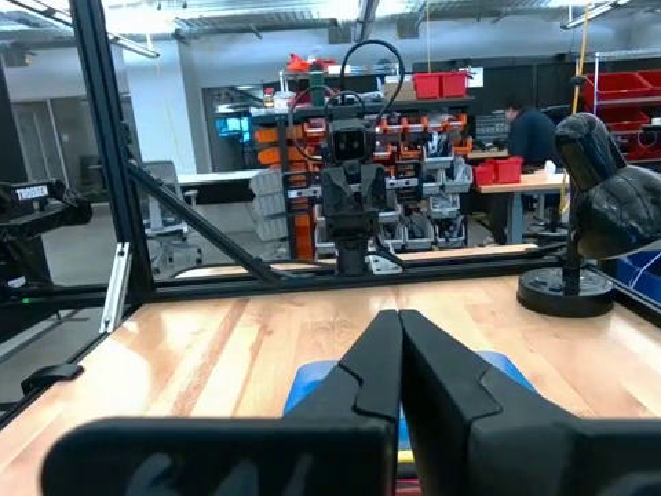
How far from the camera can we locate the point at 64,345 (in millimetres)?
2552

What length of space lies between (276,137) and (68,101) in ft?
9.743

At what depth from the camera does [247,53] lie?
14.844 ft

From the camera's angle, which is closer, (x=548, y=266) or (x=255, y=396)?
(x=255, y=396)

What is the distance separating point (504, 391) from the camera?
64 millimetres

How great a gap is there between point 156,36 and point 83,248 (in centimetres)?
230.4

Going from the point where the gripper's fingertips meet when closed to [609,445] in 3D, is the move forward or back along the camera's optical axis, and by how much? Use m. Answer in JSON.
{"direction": "back", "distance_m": 0.075}

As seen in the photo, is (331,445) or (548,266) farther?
(548,266)

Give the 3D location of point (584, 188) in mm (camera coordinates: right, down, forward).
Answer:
(279, -66, 475)

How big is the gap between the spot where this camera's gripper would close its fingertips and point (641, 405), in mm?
388

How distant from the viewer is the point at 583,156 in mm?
460

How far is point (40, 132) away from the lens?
14.705 ft

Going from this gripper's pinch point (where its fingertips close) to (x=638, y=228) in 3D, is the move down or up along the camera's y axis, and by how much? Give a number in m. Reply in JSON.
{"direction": "up", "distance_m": 0.040}

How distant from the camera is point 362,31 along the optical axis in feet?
14.111

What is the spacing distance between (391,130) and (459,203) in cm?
49.6

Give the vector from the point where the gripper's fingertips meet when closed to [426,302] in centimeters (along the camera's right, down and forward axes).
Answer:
(12.3, 6.0, 53.3)

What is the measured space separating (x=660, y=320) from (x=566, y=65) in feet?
13.044

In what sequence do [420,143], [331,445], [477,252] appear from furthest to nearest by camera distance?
[420,143], [477,252], [331,445]

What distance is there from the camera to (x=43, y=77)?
4375 millimetres

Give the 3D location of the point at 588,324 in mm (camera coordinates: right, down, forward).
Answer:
(313, 93, 523)

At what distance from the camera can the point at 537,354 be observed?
1.547 feet

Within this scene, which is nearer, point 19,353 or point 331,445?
point 331,445

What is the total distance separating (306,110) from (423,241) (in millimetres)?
931

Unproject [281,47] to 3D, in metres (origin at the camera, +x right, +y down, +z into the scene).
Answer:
(-0.483, -2.006, 4.498)

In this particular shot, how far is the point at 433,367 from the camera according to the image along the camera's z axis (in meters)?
0.074

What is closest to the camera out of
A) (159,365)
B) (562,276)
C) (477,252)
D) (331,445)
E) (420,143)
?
(331,445)

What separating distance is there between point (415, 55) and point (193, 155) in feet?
8.023
